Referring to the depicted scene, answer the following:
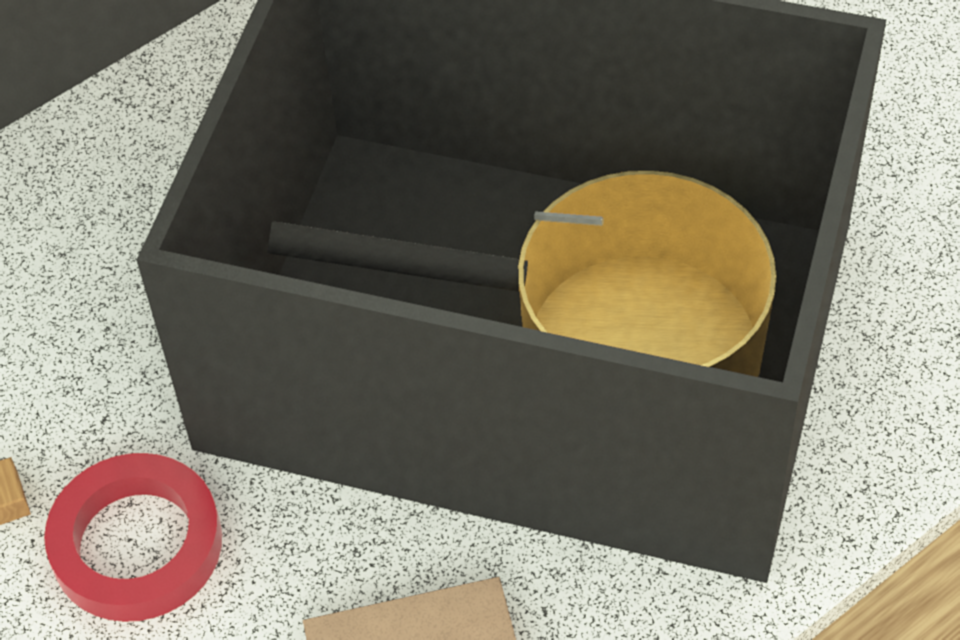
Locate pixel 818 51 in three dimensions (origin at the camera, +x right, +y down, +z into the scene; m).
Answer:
(0.221, -0.175, 1.345)

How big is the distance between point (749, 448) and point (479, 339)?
17.2 centimetres

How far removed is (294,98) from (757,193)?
1.109 ft

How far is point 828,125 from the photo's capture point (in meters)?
1.400

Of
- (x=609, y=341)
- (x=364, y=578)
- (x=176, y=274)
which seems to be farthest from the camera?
(x=609, y=341)

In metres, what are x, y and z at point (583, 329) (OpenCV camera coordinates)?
(0.073, 0.007, 1.448)

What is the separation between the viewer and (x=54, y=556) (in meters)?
1.340

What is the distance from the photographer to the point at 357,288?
58.28 inches

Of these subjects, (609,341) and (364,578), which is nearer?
(364,578)

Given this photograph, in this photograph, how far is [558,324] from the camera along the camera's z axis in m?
1.451

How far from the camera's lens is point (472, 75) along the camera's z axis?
1462 mm

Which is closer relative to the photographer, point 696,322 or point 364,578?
point 364,578

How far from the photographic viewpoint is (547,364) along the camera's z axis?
3.929 ft

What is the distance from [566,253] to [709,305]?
0.355 ft

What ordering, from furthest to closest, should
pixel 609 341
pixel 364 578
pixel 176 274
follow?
pixel 609 341
pixel 364 578
pixel 176 274

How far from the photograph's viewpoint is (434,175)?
153.7 cm

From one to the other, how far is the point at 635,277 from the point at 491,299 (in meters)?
0.104

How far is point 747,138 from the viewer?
143.4 centimetres

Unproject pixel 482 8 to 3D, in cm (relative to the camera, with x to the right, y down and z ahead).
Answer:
(0.2, -21.2, 140.2)

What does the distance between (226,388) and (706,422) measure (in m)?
0.322

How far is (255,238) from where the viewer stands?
4.648ft

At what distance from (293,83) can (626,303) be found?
0.281 metres
